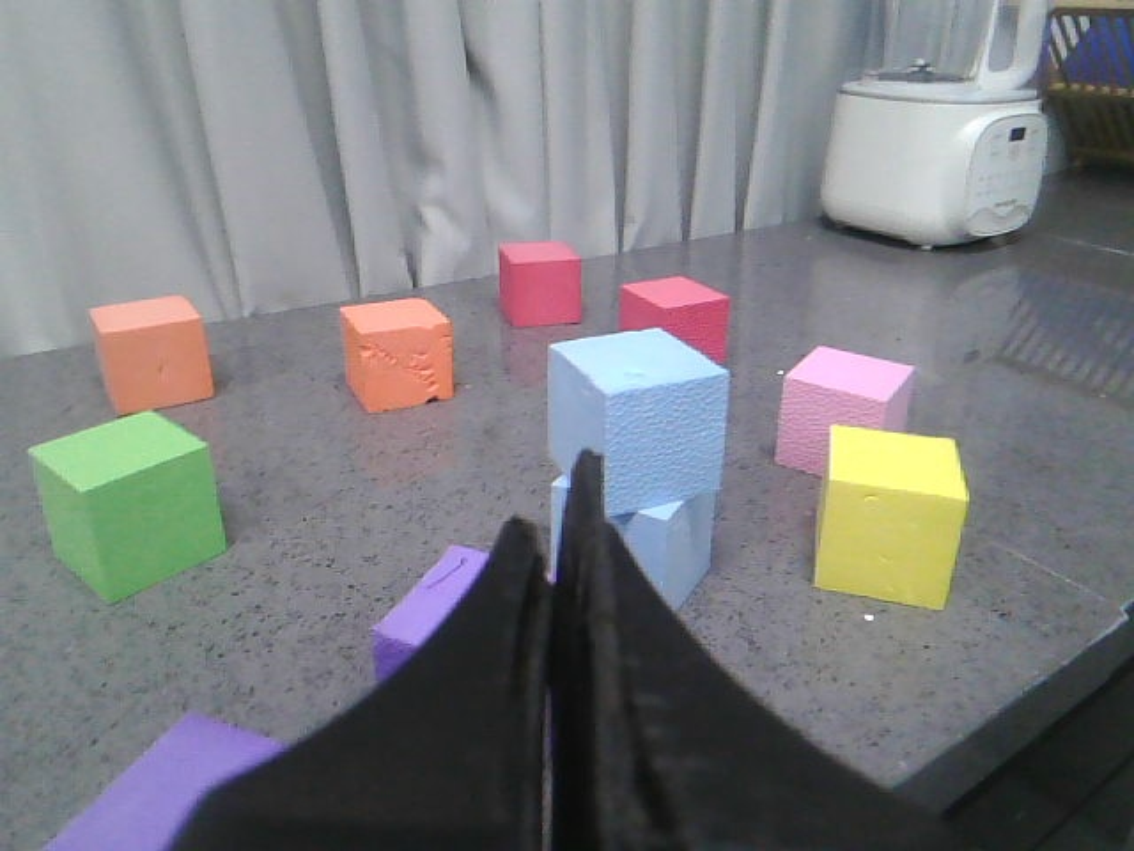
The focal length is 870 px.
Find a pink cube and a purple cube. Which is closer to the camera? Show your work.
Pink cube: pixel (679, 305), depth ≈ 63.4 cm
Purple cube: pixel (411, 621), depth ≈ 31.2 cm
Compare the depths: 31.2 < 63.4
Closer to the camera: purple cube
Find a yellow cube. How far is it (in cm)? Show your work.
Position in the image: (895, 495)
Opposite edges: (879, 598), (904, 435)
Size in pixels = √((904 - 879)² + (598 - 435)²) = 165 px
Physical size ≈ 8.2 cm
Depth = focal length · physical size / size in pixels = 870 · 8.2 / 165 = 43.2 cm
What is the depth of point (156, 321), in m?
0.58
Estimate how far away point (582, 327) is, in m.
0.76
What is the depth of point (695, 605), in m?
0.41
